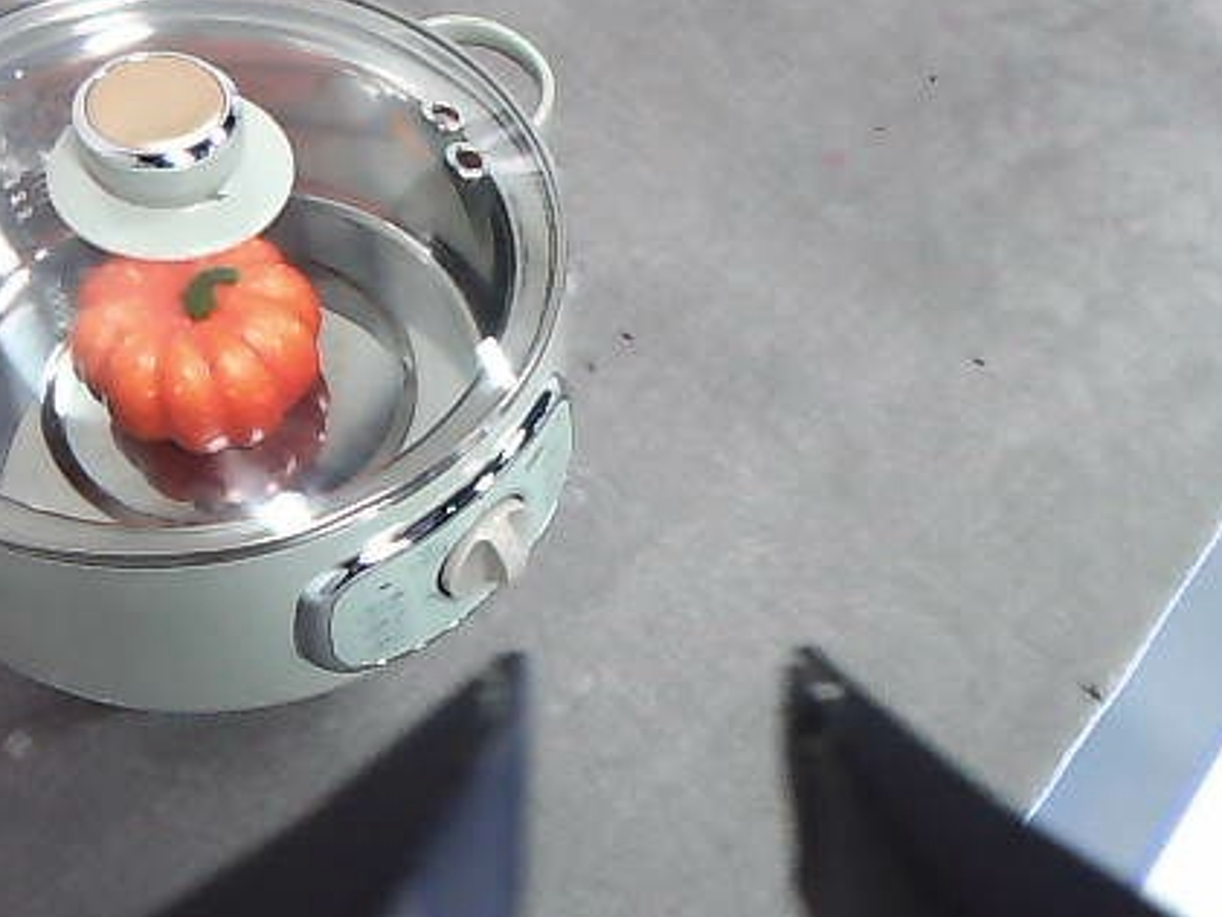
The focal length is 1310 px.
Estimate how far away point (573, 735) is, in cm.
49.6
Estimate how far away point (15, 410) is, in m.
0.470
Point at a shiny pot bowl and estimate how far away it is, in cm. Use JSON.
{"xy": [134, 573], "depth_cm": 37.0}
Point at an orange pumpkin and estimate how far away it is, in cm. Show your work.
Location: (201, 352)
Opposite edges: (76, 367), (317, 333)
Size in the image = sqrt((317 - 76)^2 + (367 - 333)^2) = 243 px
True size: about 7.9 cm
Depth = focal length * true size / size in the image = 1310 * 7.9 / 243 = 42.6 cm
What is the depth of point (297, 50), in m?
0.491
